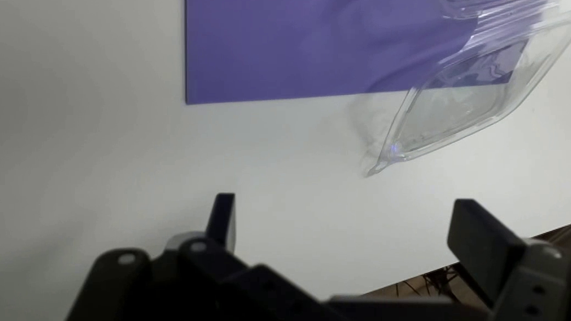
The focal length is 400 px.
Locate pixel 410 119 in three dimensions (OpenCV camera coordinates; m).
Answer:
(0.120, -0.039, 0.395)

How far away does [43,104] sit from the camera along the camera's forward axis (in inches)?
9.84

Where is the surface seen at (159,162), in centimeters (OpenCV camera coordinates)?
(-9.8, 0.2, 30.9)

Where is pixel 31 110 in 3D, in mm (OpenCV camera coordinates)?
(-161, -32, 249)

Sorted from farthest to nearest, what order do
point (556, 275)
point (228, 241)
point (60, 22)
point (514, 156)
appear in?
point (514, 156)
point (60, 22)
point (228, 241)
point (556, 275)

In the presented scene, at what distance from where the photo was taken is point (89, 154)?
28.1 centimetres

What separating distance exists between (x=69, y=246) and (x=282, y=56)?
0.747ft

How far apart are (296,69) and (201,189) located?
12.8cm

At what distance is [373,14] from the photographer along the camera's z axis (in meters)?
0.310

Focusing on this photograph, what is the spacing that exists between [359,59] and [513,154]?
0.293 metres

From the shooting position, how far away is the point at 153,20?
0.248 metres

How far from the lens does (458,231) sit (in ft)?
0.516

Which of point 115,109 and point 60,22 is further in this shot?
point 115,109

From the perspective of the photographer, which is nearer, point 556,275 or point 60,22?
point 556,275

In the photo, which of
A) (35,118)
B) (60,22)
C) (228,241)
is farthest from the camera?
(35,118)

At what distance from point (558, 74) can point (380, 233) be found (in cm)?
26.0

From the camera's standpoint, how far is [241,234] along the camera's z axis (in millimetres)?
394

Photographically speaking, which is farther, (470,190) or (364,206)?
(470,190)

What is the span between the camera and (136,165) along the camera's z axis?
0.302 metres

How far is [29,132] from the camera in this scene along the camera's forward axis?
0.256m

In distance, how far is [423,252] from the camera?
562 millimetres

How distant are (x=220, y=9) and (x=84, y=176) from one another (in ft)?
0.507

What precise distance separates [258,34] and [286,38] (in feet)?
0.072
